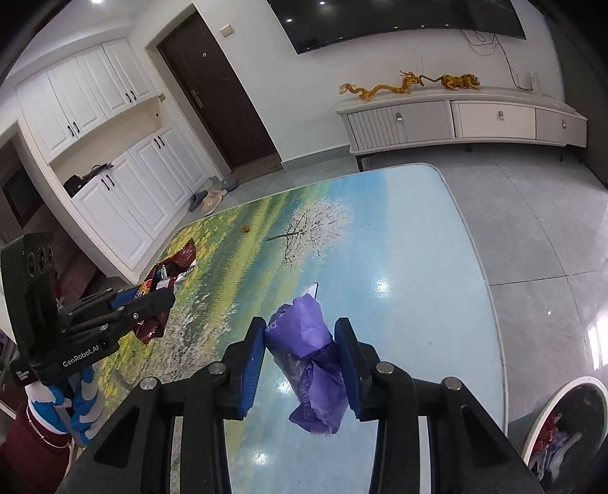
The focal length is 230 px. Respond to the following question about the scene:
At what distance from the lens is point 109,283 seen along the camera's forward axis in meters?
2.013

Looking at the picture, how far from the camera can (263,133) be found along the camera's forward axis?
2.151 m

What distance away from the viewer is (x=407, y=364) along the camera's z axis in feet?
0.483

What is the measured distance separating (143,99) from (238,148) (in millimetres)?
1297

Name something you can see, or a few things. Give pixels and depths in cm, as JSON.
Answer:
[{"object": "table", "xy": [437, 236], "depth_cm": 21.0}]

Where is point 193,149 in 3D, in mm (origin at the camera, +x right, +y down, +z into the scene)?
(-1217, -1309, 2224)

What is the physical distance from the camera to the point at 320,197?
34.7 cm

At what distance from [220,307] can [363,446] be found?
0.723ft

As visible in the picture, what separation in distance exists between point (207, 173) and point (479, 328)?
2860 millimetres

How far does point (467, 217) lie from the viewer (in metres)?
0.768

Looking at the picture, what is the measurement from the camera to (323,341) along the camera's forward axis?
0.101m

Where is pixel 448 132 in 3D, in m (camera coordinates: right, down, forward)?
(0.815, -0.733, 0.945)

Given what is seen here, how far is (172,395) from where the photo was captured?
0.211 feet

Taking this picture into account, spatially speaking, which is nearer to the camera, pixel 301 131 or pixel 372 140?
pixel 372 140

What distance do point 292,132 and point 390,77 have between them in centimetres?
81.7

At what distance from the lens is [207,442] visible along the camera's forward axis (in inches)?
1.74

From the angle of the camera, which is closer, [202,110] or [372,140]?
[372,140]

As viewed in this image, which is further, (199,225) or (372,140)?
(372,140)
